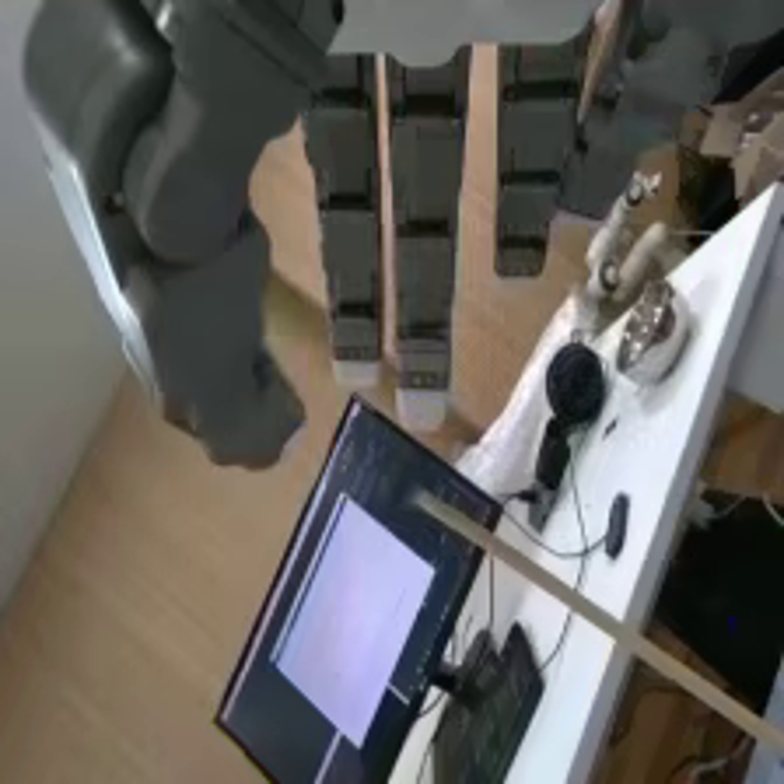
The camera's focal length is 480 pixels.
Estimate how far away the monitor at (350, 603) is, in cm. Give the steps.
Actual size: about 33.1 cm
Endpoints: (277, 572), (447, 645)
Size in the image = sqrt((447 - 277)^2 + (645 - 572)^2) = 185 px
Depth = focal length * actual size / size in the image = 480 * 33.1 / 185 = 85.9 cm
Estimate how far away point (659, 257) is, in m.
2.35
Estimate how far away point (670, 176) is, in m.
2.74
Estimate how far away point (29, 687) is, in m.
2.45
